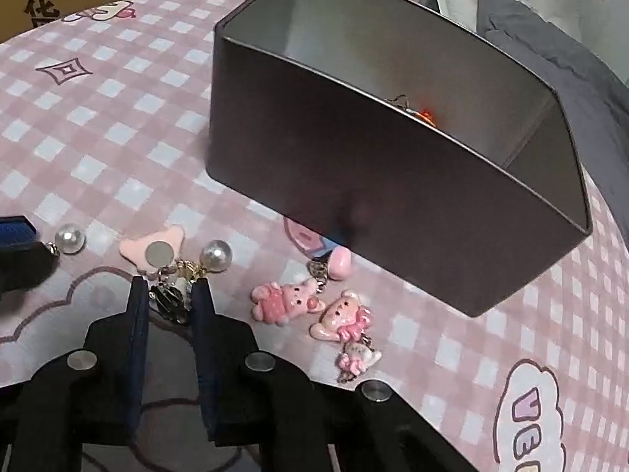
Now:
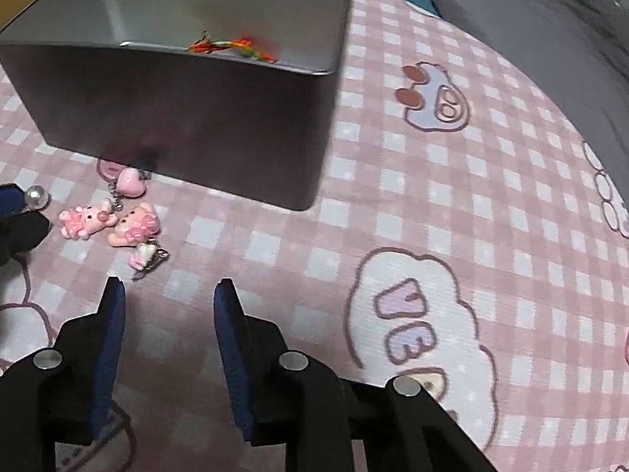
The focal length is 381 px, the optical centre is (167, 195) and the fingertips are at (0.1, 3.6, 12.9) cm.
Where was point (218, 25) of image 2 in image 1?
[394, 82]
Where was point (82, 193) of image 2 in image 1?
[270, 261]
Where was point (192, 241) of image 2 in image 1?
[394, 341]
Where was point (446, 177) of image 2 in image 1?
[560, 296]
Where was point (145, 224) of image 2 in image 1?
[361, 320]
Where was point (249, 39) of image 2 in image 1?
[430, 113]
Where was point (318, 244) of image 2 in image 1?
[485, 353]
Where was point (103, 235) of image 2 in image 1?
[304, 323]
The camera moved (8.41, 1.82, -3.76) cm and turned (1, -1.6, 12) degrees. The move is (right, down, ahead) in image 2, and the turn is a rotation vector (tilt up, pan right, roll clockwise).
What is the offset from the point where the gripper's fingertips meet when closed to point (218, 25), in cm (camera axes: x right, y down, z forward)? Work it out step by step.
Match in image 1: (394, 82)
Lens distortion: too large to triangulate
Estimated depth: about 19.4 cm
Right of the camera: about 2.8 cm
Down from the camera: about -9.4 cm
From the fingertips = (right, down, depth) - fingertips = (2.8, -9.4, 19.4) - (0.1, 3.6, 12.9) = (2.7, -13.0, 6.5) cm
Would closing now pinch that exact spot? no
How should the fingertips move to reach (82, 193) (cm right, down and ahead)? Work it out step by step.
Match in image 1: (270, 261)
Lens distortion: small
Corrected for the turn = (270, 261) rotated by (-1, 1.6, -12) degrees = (294, 244)
Shift in x = 294 - 82 = 212 px
Pixels from centre = 294 - 167 = 127 px
Depth = (focal length * move right - pixels from centre * move ahead) / shift = (381 * 8.41 - 127 * (-3.76)) / 212 = (3204.21 - (-477.52)) / 212 = 3681.73 / 212 = 17.4 cm
Right of the camera = (x - centre x) * depth / focal length = (82 - 167) * 17.4 / 381 = -3.9 cm
Down from the camera = (y - centre y) * depth / focal length = (193 - 195) * 17.4 / 381 = -0.1 cm
From the fingertips = (right, down, depth) - fingertips = (-3.9, -0.1, 17.4) - (0.1, 3.6, 12.9) = (-4.0, -3.7, 4.5) cm
Would closing now pinch that exact spot? no
